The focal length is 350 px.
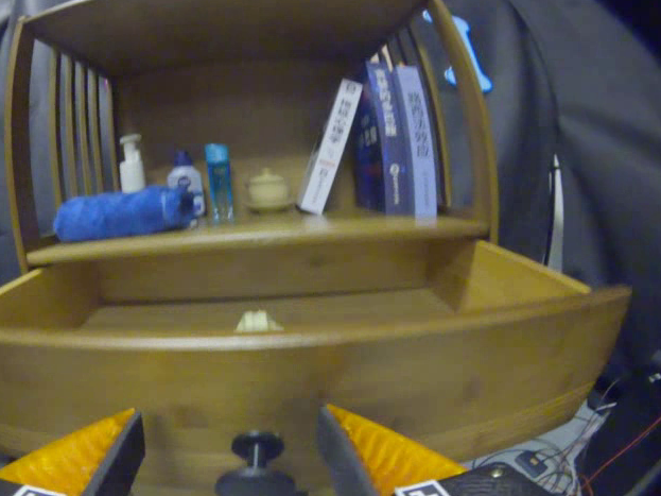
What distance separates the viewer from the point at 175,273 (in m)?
0.441

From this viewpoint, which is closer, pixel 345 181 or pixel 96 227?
pixel 96 227

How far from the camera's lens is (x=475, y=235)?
1.272ft

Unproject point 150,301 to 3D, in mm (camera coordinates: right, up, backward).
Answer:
(-255, -85, -443)

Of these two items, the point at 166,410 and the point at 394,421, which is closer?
the point at 166,410

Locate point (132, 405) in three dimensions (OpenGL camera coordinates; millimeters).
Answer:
(-85, -81, -121)

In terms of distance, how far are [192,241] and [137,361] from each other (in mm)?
223

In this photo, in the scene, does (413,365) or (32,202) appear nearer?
(413,365)

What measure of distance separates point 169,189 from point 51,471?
0.386m

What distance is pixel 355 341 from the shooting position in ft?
0.435

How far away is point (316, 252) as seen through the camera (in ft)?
1.559

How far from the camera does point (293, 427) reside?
0.451ft

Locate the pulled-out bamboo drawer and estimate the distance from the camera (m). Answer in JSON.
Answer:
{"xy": [278, 377], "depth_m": 0.130}

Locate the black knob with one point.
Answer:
(258, 474)

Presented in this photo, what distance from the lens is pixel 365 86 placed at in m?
0.495

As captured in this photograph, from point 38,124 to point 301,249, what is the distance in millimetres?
634

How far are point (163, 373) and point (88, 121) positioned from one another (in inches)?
21.59

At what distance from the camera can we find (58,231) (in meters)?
0.323

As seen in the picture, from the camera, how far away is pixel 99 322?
0.369 meters
